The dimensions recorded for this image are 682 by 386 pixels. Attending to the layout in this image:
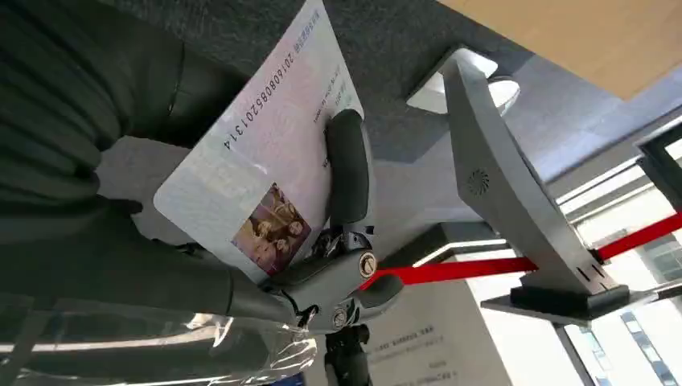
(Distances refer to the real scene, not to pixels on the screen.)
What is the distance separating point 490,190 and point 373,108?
0.612 meters

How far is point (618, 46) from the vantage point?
0.387 meters

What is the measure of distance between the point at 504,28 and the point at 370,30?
37.36 inches

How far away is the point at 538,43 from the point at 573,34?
0.129ft

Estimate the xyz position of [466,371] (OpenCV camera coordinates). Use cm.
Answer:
(107.1, 150.9, 295.5)

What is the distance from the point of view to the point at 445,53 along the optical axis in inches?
52.71

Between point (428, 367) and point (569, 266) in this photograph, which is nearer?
point (569, 266)

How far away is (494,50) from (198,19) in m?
1.116

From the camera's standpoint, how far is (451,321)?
311.4cm

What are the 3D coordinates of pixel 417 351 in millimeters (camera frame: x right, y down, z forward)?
(754, 1539, 3431)

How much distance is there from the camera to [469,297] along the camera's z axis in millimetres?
2967

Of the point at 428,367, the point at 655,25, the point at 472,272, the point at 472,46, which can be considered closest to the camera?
the point at 655,25

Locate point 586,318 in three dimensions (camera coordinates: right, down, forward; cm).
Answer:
(61.3, 30.8, 86.1)

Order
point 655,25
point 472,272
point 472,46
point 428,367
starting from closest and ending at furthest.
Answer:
point 655,25
point 472,272
point 472,46
point 428,367

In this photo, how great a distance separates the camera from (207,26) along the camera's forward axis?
99.0cm

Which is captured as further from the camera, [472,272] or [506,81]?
[506,81]

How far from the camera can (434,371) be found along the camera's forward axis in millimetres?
3242

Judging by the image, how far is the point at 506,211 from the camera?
3.812 feet

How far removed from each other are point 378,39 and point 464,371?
286.8 centimetres

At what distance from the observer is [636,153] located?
2663 mm

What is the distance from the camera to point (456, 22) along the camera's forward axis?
1.235m

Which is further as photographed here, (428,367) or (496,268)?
(428,367)

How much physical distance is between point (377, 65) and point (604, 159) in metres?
2.511
